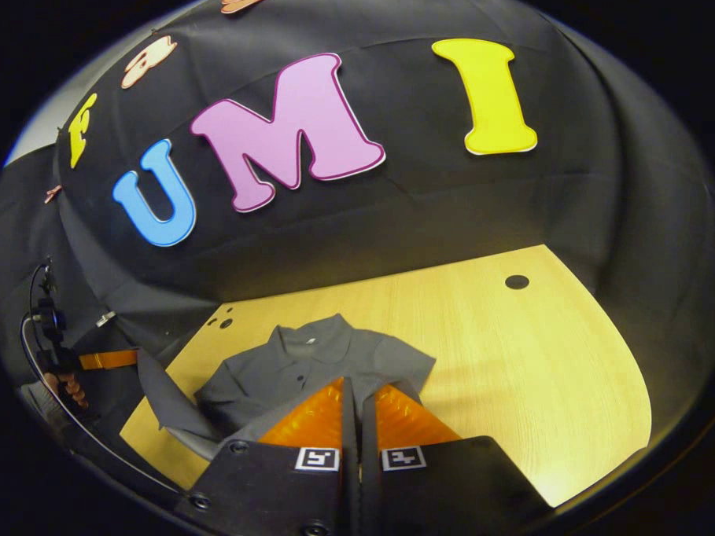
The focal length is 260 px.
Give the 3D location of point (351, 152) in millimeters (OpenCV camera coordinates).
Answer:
(-9, -246, 431)

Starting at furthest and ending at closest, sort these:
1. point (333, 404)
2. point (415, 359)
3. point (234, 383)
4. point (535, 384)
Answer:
point (234, 383)
point (415, 359)
point (535, 384)
point (333, 404)

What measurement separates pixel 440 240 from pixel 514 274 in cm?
19.6

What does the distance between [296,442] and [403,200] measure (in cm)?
49.9

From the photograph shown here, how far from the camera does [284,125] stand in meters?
0.395

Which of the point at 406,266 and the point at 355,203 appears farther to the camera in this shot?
the point at 406,266

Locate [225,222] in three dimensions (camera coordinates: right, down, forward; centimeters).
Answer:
(-32.5, -13.0, 55.3)

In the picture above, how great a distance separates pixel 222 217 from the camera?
544 millimetres

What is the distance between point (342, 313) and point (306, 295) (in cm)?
16.7

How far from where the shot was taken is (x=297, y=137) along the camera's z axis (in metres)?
0.411

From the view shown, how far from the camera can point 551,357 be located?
0.902 feet

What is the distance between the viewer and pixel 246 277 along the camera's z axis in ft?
2.288

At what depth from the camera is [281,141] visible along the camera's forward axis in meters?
0.418

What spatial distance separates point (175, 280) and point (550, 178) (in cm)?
110.8

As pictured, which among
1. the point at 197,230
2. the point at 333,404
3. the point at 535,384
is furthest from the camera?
the point at 197,230

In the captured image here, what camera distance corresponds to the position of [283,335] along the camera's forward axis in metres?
0.549

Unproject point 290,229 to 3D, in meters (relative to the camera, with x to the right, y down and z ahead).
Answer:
(-0.155, -0.101, 0.565)

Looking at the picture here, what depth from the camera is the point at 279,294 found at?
29.39 inches

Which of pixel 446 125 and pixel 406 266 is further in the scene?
pixel 406 266

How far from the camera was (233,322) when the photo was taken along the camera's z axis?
719 millimetres

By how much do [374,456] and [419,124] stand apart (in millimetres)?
503

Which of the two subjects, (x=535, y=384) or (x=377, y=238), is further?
(x=377, y=238)

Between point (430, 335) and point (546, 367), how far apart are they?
22.1 centimetres
